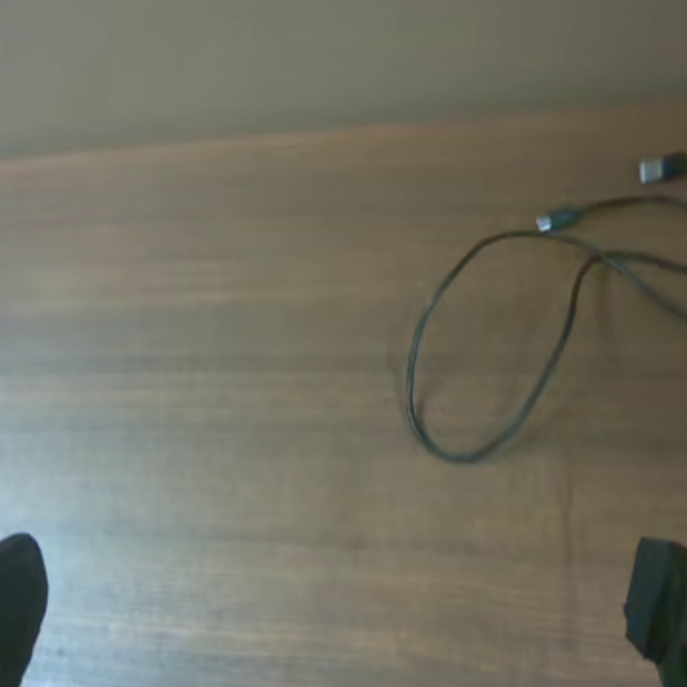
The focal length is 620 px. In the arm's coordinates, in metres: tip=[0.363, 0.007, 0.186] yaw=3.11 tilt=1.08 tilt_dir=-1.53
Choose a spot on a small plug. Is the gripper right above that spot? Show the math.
Small plug: at (665, 168)
Where the gripper would land: below the image
Offset right in the image ≈ 0.187 m
Offset up in the image ≈ 0.314 m
Image right, in the arm's axes = (cos(yaw), sin(yaw)) = (cos(3.11), sin(3.11)) = (-1.000, 0.032)
Image up, in the arm's axes = (-sin(yaw), cos(yaw)) = (-0.032, -1.000)
Move = offset right × image right + offset up × image up = 0.187 × (-1.000, 0.032) + 0.314 × (-0.032, -1.000) = (-0.197, -0.308) m
New position = tip + move = (0.363, 0.007) + (-0.197, -0.308) = (0.166, -0.301) m
Distance to move = √((-0.197)² + (-0.308)²) = 0.366 m
Lined up (within 0.02 m)? 0.366 ≥ 0.02, so no
